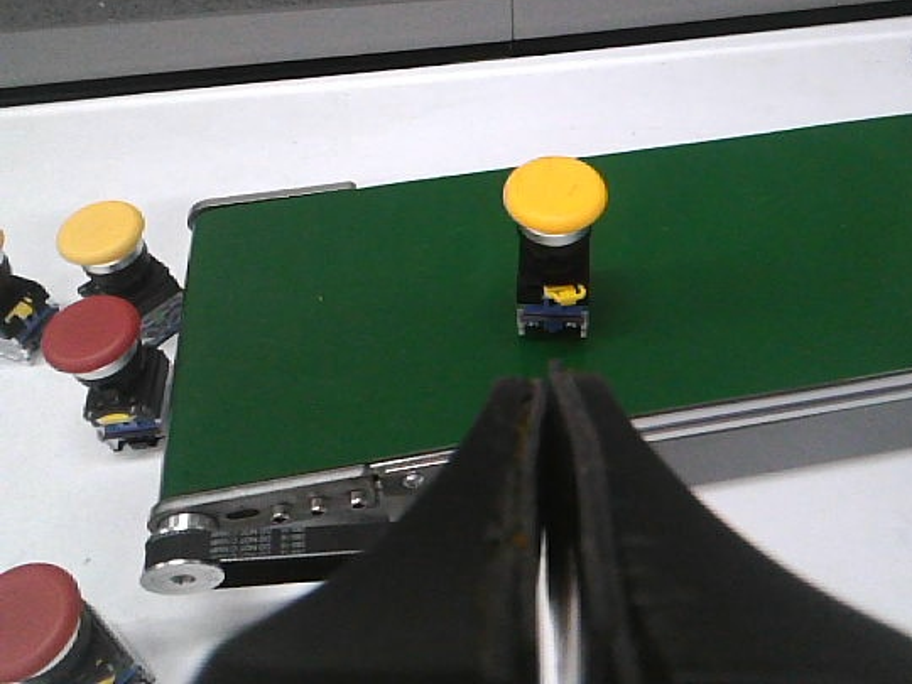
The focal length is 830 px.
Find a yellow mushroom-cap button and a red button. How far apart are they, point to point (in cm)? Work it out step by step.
Yellow mushroom-cap button: at (103, 232), depth: about 38.3 cm
Red button: at (92, 333), depth: about 34.6 cm
Offset across the image: about 4.5 cm
Depth offset = 38.3 - 34.6 = 3.7 cm
Total distance = sqrt(offset across the image^2 + depth offset^2) = sqrt(4.5^2 + 3.7^2) = 5.8 cm
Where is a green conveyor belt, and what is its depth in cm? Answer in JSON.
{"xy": [779, 260], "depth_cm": 37.6}
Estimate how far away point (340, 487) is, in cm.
31.0
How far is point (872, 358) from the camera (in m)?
0.341
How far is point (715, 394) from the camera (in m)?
0.331
